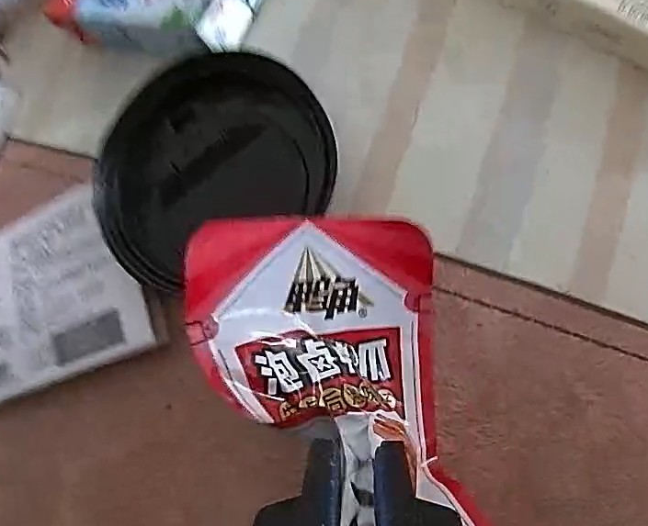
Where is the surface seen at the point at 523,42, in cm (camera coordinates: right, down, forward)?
(8.3, -9.5, 22.1)

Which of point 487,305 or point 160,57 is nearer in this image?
point 487,305

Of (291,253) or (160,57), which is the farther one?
(160,57)

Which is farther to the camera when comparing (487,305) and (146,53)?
(146,53)

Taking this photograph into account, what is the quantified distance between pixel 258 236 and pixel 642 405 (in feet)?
0.476

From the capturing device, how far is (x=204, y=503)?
204 millimetres

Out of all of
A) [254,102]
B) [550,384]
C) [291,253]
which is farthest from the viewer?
[254,102]

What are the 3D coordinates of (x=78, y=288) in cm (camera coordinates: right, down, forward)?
(-10.5, 1.0, 22.9)

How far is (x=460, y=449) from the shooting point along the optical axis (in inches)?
7.41

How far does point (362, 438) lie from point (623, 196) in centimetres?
14.3

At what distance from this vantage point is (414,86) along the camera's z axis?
0.228 meters

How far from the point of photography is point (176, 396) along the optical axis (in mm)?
214

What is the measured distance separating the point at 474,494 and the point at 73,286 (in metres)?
0.182

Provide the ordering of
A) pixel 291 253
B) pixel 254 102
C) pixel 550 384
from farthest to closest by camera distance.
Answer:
1. pixel 254 102
2. pixel 550 384
3. pixel 291 253

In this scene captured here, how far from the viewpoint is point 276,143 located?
0.232 m

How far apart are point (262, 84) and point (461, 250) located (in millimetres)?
108

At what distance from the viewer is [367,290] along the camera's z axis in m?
0.139

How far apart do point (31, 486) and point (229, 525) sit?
0.329 ft

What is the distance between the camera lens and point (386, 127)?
22.8 cm

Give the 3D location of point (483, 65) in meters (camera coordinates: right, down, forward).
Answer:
(0.066, -0.083, 0.223)

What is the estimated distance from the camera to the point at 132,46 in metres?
0.261

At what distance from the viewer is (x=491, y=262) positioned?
0.207 metres

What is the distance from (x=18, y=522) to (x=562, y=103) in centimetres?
30.5
